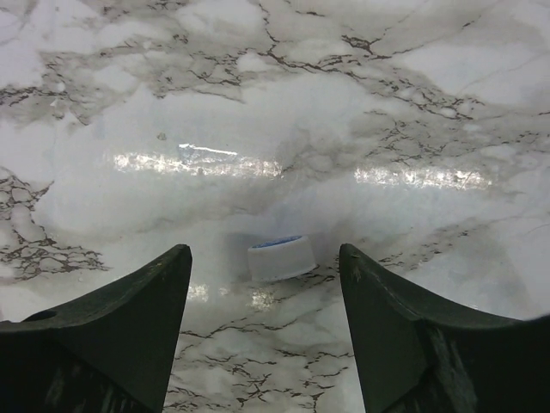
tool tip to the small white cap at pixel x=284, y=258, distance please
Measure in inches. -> 1.1
